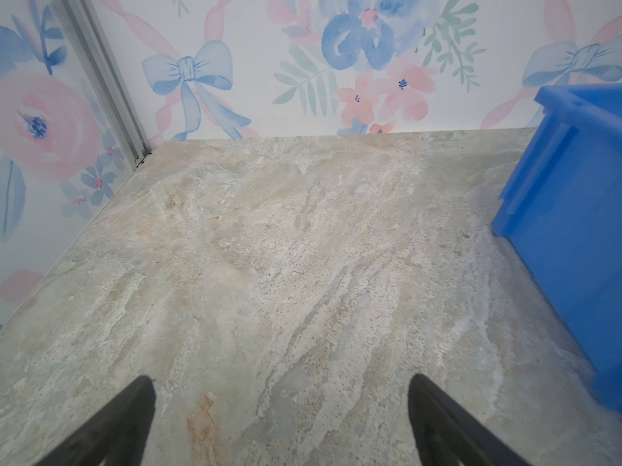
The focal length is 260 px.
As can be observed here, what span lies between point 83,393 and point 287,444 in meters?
0.149

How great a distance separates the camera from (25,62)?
27.6cm

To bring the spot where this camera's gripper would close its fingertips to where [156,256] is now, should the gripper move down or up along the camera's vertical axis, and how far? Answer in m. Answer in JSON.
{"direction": "up", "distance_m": 0.030}

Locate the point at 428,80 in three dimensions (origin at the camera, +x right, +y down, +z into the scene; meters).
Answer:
(0.175, -0.217, 0.426)

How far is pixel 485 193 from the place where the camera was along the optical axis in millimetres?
327

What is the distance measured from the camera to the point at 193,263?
0.823 feet

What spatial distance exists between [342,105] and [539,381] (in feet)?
1.303

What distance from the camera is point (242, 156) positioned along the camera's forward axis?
15.71 inches

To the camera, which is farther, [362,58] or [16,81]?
[362,58]

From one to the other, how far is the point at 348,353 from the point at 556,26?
495 mm

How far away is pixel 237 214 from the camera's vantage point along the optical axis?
0.303 m

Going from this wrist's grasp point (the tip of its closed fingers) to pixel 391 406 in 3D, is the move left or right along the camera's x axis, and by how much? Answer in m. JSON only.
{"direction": "right", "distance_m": 0.061}

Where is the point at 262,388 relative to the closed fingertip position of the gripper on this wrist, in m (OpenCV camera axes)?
(-0.022, 0.047, 0.082)

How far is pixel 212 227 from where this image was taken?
0.287 m

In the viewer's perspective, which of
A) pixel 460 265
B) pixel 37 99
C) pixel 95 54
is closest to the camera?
pixel 460 265

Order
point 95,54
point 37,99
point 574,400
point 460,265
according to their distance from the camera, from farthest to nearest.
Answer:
1. point 95,54
2. point 37,99
3. point 460,265
4. point 574,400

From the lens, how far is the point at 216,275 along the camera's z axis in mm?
242

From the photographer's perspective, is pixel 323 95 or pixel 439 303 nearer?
pixel 439 303

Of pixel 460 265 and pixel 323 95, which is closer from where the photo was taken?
pixel 460 265

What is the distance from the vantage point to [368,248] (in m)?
0.267

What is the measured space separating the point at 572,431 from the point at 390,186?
242 millimetres

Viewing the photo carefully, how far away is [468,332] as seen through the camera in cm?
20.8

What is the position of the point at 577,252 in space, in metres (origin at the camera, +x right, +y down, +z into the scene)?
(0.180, 0.013, 0.200)

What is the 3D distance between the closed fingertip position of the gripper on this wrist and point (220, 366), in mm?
113

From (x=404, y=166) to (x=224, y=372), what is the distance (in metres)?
0.320

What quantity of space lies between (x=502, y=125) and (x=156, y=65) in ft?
1.866

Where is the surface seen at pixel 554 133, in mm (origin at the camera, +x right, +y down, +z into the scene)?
(173, -67, 212)
